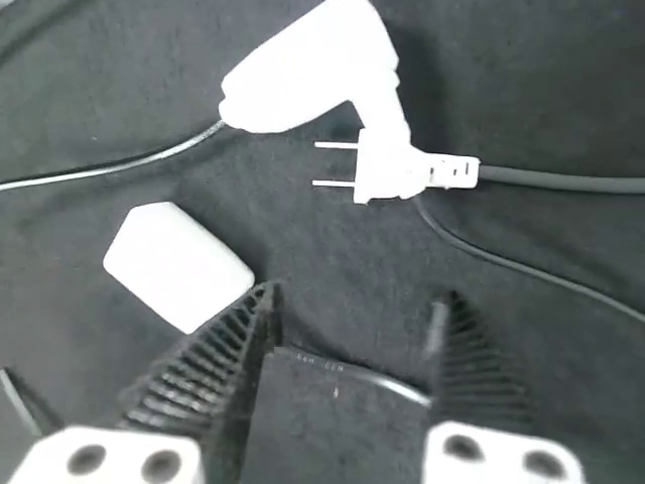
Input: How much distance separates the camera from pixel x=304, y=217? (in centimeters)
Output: Approx. 17.0 centimeters.
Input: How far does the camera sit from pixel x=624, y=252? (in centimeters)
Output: Approx. 14.3 centimeters.
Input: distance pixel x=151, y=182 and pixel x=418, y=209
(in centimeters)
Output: Approx. 10.7 centimeters.
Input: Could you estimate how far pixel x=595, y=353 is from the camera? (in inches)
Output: Approx. 5.9 inches.
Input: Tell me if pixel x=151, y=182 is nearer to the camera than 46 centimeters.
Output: Yep.
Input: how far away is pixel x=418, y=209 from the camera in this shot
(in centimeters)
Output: Approx. 15.8 centimeters.
